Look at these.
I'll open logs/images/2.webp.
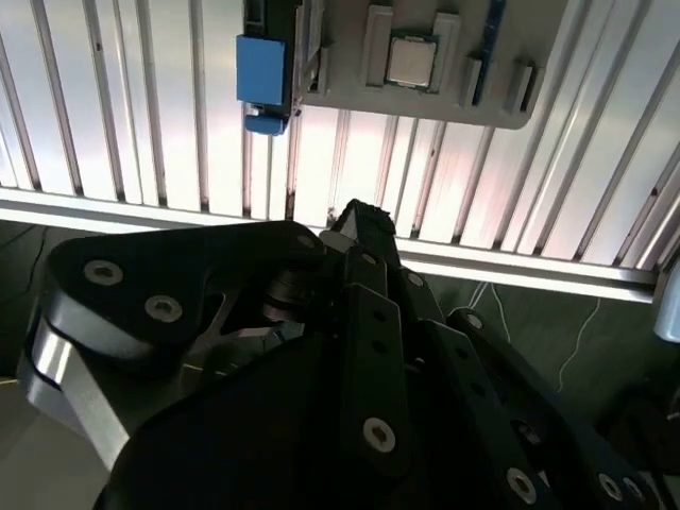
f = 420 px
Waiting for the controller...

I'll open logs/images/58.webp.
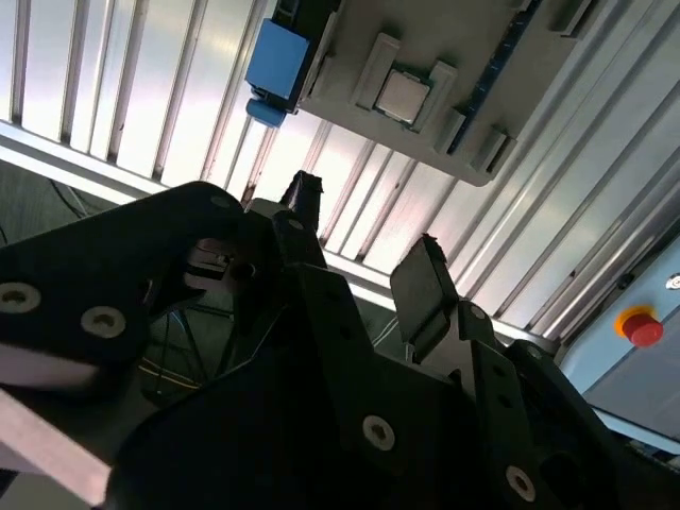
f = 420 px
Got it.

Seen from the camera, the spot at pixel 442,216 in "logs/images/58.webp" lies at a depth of 38.7 cm.
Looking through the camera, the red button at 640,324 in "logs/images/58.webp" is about 37.1 cm away.
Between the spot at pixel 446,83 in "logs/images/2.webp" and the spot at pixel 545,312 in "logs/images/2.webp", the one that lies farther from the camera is the spot at pixel 545,312 in "logs/images/2.webp".
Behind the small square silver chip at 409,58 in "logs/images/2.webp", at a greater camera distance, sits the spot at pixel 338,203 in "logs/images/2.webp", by 8.4 cm.
